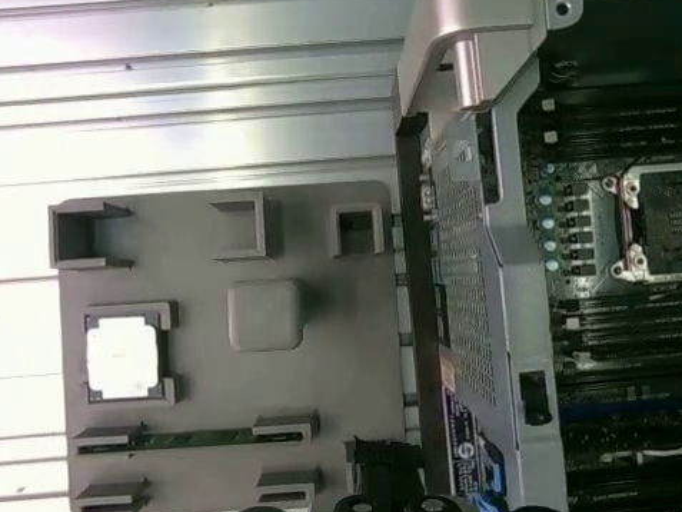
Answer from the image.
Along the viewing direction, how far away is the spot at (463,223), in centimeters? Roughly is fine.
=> 26 centimeters
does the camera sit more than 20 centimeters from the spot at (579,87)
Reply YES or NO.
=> YES
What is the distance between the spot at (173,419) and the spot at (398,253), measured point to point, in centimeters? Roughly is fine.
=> 18 centimeters
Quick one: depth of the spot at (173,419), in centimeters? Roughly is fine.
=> 37 centimeters
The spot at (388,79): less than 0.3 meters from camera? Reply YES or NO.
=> NO
